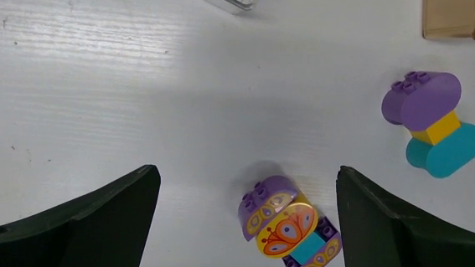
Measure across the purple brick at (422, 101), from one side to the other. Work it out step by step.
True size: about 4.9 cm
Opposite edges: (405, 76), (436, 120)
Size in the image = sqrt((436 - 405)^2 + (120 - 76)^2) = 54 px
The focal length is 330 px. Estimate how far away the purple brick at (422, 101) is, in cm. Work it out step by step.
Depth = focal length * true size / size in the image = 330 * 4.9 / 54 = 29.9 cm
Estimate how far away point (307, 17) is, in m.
0.28
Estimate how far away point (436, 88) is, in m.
0.29
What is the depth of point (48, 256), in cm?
7.3
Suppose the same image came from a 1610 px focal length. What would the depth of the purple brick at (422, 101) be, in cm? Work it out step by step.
Depth = focal length * true size / size in the image = 1610 * 4.9 / 54 = 146.1 cm
